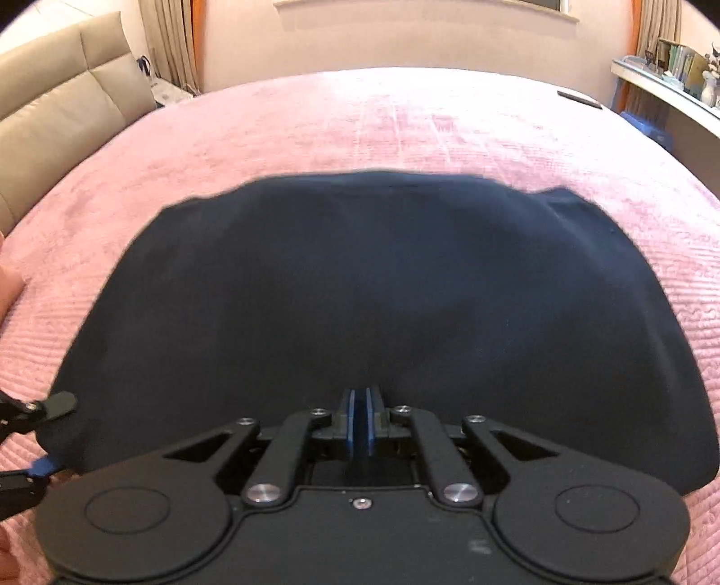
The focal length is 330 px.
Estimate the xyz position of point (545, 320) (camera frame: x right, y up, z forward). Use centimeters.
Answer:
(10.3, -0.1, 17.2)

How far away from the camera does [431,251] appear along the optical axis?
0.657 ft

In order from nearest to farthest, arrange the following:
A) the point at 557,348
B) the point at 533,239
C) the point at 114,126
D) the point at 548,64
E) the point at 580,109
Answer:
the point at 557,348, the point at 533,239, the point at 580,109, the point at 114,126, the point at 548,64

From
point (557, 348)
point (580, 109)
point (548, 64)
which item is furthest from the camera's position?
point (548, 64)

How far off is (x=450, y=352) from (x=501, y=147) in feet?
1.292

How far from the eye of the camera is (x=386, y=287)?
0.187 m

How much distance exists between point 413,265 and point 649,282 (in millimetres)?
179

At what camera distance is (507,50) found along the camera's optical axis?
1.236 metres

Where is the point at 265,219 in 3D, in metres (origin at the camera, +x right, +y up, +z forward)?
(-0.072, 0.071, 0.225)

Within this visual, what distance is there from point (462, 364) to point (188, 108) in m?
1.226

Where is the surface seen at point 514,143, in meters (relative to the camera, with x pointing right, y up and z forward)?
(0.229, 0.269, 0.425)

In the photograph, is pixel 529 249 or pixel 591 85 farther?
pixel 591 85

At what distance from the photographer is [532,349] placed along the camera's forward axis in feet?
0.545

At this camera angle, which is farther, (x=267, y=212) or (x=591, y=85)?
(x=591, y=85)

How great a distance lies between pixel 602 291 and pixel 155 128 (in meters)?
1.164

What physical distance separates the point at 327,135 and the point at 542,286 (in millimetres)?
426

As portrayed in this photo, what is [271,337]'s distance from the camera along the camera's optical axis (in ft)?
0.594

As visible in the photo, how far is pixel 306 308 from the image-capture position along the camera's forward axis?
0.609 ft

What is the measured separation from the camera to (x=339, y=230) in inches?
8.50

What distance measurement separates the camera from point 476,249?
19.8 cm

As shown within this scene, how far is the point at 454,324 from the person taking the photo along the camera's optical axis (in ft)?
0.580

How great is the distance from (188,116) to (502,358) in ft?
3.508

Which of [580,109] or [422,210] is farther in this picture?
[580,109]
